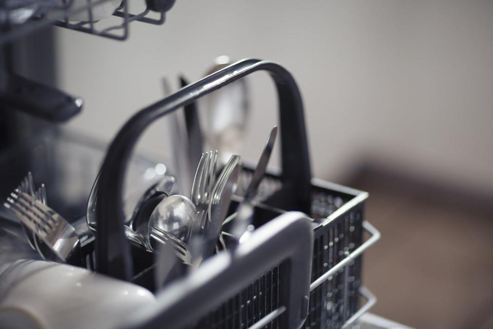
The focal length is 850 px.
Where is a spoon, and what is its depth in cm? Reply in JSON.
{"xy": [174, 217], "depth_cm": 73.6}
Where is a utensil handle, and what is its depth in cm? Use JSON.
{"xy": [182, 97], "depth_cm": 66.9}
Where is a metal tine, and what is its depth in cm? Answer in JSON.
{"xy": [204, 179], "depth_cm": 75.5}
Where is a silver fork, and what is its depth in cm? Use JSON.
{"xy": [204, 188], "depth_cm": 76.0}
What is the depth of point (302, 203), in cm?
86.2
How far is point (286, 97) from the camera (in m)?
0.820
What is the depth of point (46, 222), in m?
0.718
